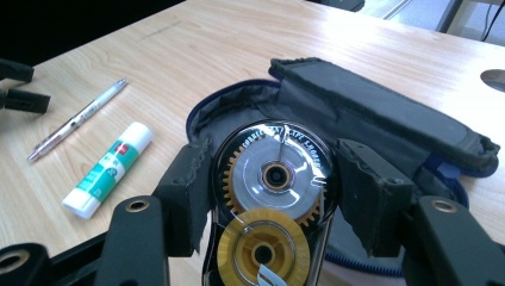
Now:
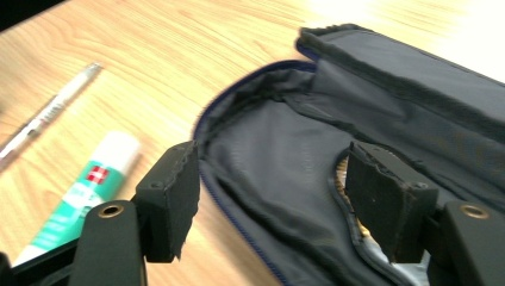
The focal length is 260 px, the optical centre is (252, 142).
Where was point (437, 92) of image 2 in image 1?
[351, 99]
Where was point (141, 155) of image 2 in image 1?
[151, 142]
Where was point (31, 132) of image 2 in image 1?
[73, 124]
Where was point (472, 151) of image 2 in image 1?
[374, 139]
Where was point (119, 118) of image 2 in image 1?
[138, 118]
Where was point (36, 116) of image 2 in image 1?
[77, 114]
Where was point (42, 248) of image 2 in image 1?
[82, 190]
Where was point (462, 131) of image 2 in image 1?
[368, 125]
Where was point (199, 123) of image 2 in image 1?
[193, 115]
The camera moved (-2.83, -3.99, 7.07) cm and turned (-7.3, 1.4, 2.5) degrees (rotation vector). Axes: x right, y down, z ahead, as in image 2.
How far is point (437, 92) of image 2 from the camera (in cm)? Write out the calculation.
In image 1: (351, 99)
Lens distortion: small
Without the rotation = (351, 99) rotated by (7.3, -1.4, -2.5) degrees = (344, 60)
Shift in x = 344 - 437 = -93 px
Pixels from centre = 344 - 252 = 92 px
Depth = (focal length * move right - pixels from centre * move ahead) / shift = (260 * (-2.83) - 92 * 7.07) / (-93) = (-735.8 - 650.44) / (-93) = -1386.24 / (-93) = 14.9 cm
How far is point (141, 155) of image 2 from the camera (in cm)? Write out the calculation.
In image 1: (151, 142)
Lens distortion: small
Without the rotation = (151, 142) rotated by (7.3, -1.4, -2.5) degrees = (142, 113)
Shift in y = 113 - 155 = -42 px
Pixels from centre = 113 - 142 = -29 px
Depth = (focal length * move down - pixels from centre * move ahead) / shift = (260 * (-3.99) - (-29) * 7.07) / (-42) = (-1037.4 - (-205.03)) / (-42) = -832.37 / (-42) = 19.8 cm
